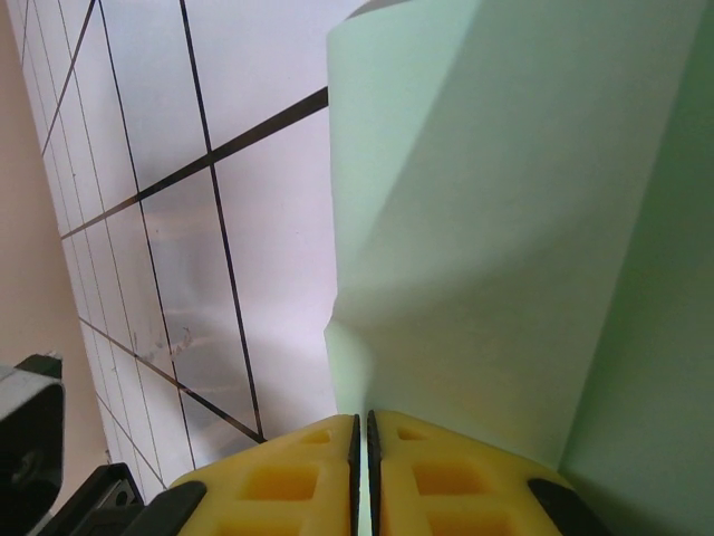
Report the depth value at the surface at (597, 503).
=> 6.4 cm
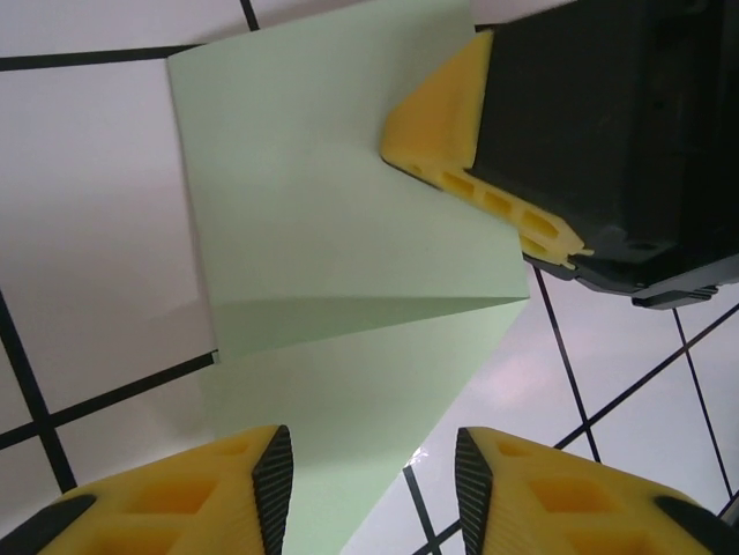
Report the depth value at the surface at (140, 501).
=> 6.4 cm
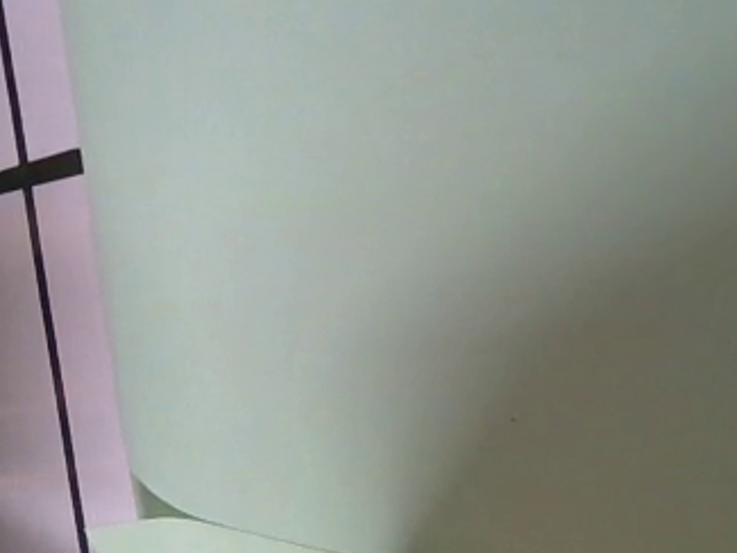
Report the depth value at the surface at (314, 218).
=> 9.7 cm
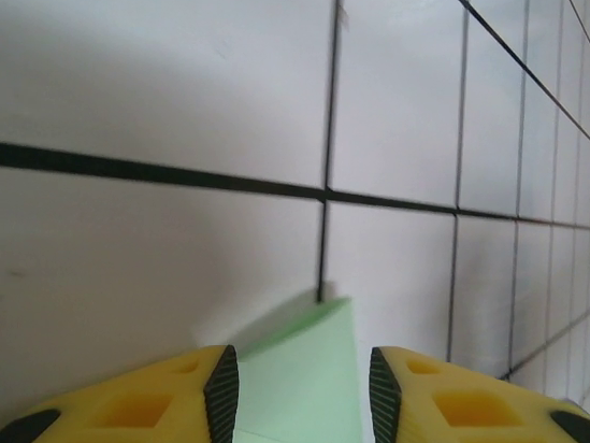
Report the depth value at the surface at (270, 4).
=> 10.8 cm
